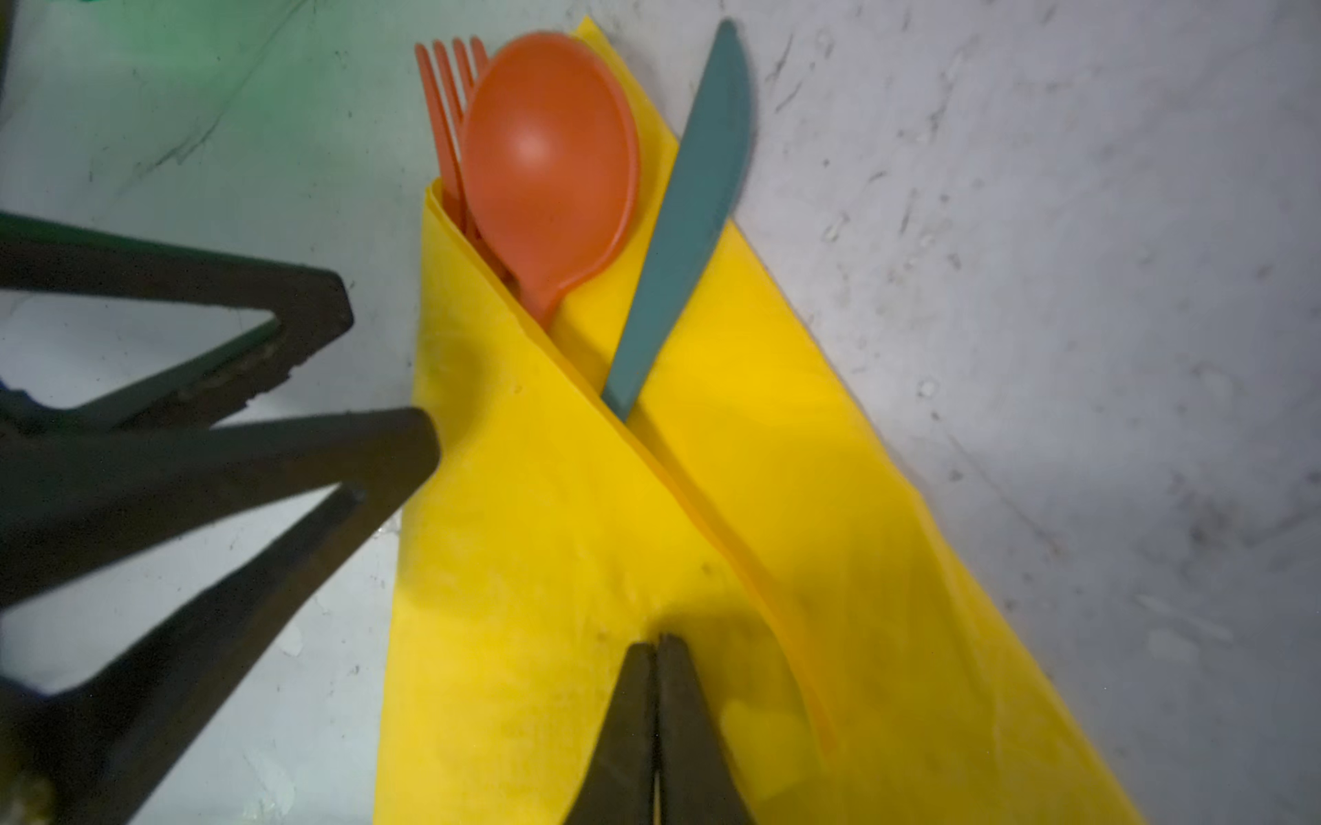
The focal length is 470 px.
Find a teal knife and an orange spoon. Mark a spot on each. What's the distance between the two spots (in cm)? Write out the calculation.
Teal knife: pixel (686, 221), depth: about 9.2 cm
Orange spoon: pixel (550, 157), depth: about 9.4 cm
Difference in the image plane: about 3.0 cm
Depth difference = 9.4 - 9.2 = 0.2 cm
Distance = sqrt(difference in the image plane^2 + depth difference^2) = sqrt(3.0^2 + 0.2^2) = 3.0 cm
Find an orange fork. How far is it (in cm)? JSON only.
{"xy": [447, 94], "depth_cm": 11.5}
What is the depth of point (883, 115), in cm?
8.2
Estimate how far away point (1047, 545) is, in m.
0.074
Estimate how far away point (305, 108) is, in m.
0.145
